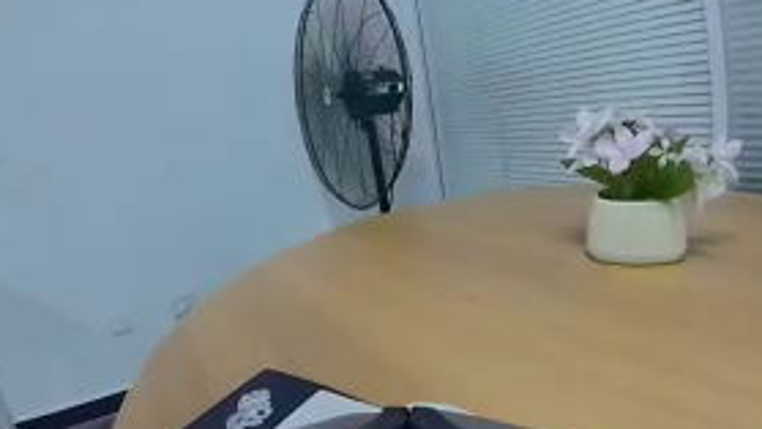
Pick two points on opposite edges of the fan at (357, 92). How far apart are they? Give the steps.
Actual span ≈ 39.8 cm
Opposite edges: (296, 92), (411, 92)
Span in pixels = 411 - 296 = 115 px
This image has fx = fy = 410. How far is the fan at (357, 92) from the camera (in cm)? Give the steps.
Distance from the camera = focal length × actual span / span in pixels = 410 × 39.8 / 115 = 141.9 cm
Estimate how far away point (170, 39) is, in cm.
138.8
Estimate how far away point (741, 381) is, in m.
0.24
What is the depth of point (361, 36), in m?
1.35
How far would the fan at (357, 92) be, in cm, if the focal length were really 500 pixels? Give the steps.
Distance from the camera = focal length × actual span / span in pixels = 500 × 39.8 / 115 = 173.0 cm
